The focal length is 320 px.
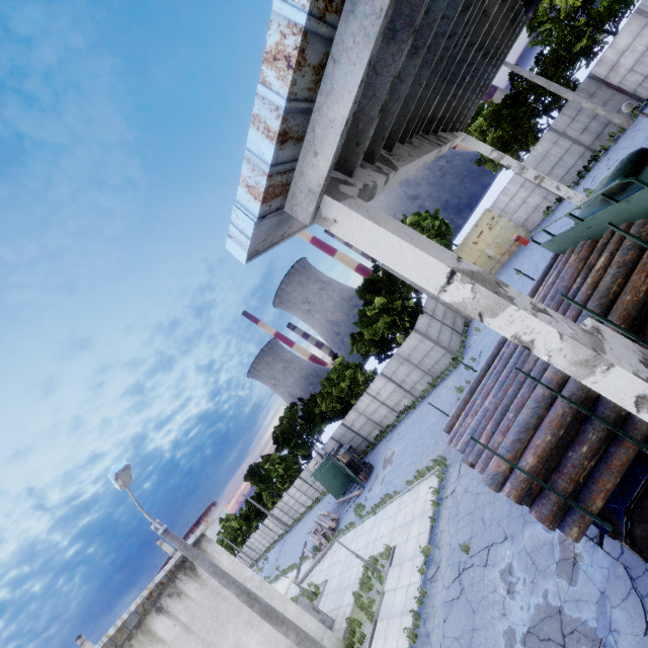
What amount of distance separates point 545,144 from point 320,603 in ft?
109

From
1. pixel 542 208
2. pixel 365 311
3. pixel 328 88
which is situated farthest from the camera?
pixel 365 311

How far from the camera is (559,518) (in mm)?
5566

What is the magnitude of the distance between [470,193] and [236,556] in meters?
104

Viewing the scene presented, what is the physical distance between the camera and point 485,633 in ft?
27.2

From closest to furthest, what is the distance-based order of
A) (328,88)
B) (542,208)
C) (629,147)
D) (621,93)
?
(328,88)
(629,147)
(621,93)
(542,208)

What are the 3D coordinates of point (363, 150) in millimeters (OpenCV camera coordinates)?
(440, -1909, 3562)

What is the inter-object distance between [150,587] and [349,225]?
15.9 meters

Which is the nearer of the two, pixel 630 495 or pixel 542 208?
pixel 630 495

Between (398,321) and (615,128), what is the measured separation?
60.0ft

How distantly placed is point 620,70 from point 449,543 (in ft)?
89.9

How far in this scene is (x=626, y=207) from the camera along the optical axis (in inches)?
241

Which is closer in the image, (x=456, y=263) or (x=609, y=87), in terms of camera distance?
(x=456, y=263)

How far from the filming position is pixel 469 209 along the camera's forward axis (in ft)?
261

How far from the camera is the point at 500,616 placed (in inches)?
322

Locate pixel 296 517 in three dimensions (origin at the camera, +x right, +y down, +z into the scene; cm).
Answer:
(-417, 2904, 4853)

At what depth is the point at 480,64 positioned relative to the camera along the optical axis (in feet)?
30.9

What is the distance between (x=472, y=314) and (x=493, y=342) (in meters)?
18.3

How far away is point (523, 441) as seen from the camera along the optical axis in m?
5.65

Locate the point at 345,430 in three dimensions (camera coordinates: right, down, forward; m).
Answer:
(2.22, 10.89, 33.03)

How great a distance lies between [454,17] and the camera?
432 cm

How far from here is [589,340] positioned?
9.56 feet
